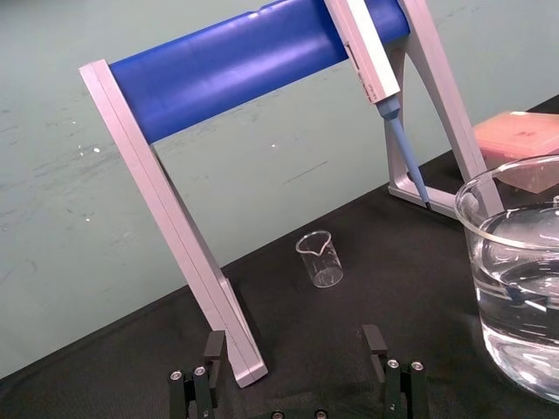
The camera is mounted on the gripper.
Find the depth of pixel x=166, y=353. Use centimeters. Close to 36.2 cm.
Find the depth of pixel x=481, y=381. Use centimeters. I'd say 23.2 cm.
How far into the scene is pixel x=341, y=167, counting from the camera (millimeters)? Close to 778 mm.
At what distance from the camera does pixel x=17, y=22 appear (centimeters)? It's about 50.6 cm away.
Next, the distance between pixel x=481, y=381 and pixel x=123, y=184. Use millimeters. 627 mm
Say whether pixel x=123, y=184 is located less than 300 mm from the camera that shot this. no
